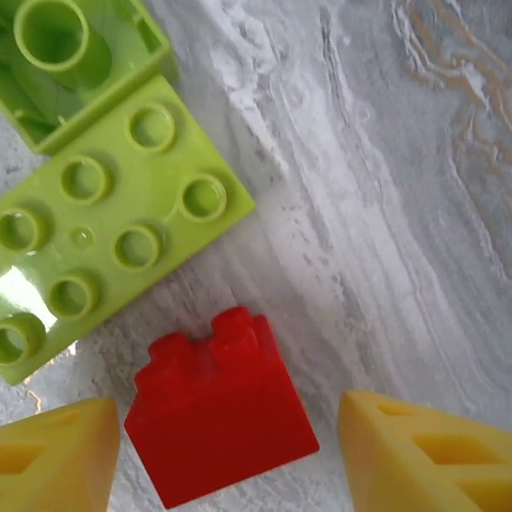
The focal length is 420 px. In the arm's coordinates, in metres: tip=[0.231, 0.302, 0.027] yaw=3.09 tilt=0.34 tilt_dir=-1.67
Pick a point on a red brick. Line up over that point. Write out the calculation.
Red brick: at (222, 421)
Where the gripper would land: (228, 414)
Gap right in the picture ≈ 0.000 m
Gap up in the picture ≈ 0.008 m
Picture right, in the arm's axes = (cos(yaw), sin(yaw)) = (cos(3.09), sin(3.09)) = (-0.999, 0.052)
Picture up, in the arm's axes = (-sin(yaw), cos(yaw)) = (-0.052, -0.999)
Move = gap right × picture right + gap up × picture up = 0.000 × (-0.999, 0.052) + 0.008 × (-0.052, -0.999) = (0.000, -0.008) m
New position = tip + move = (0.231, 0.302) + (0.000, -0.008) = (0.231, 0.294) m
Length of the move = √(0.000² + (-0.008)²) = 0.008 m
Lined up already (within 0.02 m)? 0.008 < 0.02, so yes
